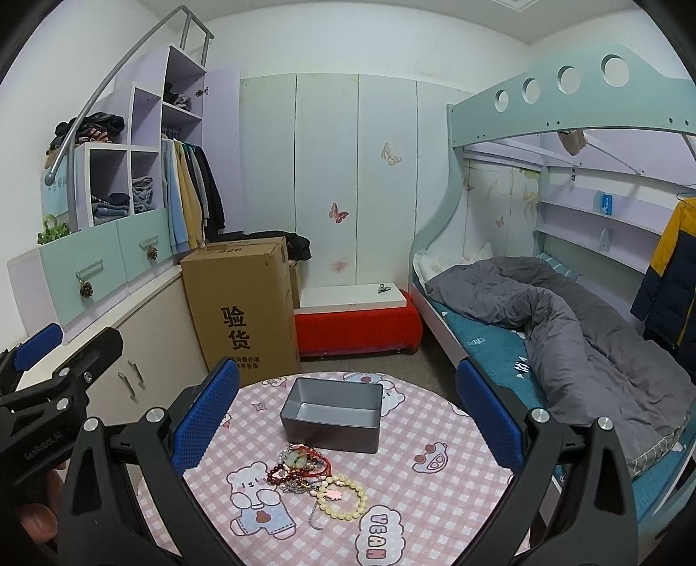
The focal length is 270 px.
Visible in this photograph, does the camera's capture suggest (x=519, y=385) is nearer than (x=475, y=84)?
Yes

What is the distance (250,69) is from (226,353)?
1737 mm

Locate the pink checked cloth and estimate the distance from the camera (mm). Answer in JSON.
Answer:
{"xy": [418, 492], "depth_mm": 272}

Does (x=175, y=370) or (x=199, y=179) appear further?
(x=199, y=179)

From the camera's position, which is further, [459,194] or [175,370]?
[459,194]

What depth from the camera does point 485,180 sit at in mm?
1646

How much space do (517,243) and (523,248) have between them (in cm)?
7.8

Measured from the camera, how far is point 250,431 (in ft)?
1.246

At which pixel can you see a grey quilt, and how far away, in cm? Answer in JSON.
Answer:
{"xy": [566, 314], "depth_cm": 78.6}

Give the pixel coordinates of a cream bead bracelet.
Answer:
(342, 496)

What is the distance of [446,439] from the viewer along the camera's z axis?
354 millimetres

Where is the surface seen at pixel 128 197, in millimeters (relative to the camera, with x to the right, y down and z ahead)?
(-845, -335, 739)

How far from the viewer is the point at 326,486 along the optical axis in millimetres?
289

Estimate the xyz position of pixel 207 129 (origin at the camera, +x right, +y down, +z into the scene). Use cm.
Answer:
(-86.4, -95.0, 129.8)

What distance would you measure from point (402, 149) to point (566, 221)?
4.353 ft

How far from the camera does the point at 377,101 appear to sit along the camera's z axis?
4.677 feet

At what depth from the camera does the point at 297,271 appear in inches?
62.93

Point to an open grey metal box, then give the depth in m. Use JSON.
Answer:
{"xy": [333, 414], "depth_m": 0.420}

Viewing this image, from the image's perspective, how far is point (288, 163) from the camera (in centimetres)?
152.6

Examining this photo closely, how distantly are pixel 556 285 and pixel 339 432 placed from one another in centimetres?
145.0

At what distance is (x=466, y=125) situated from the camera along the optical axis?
4.226 feet
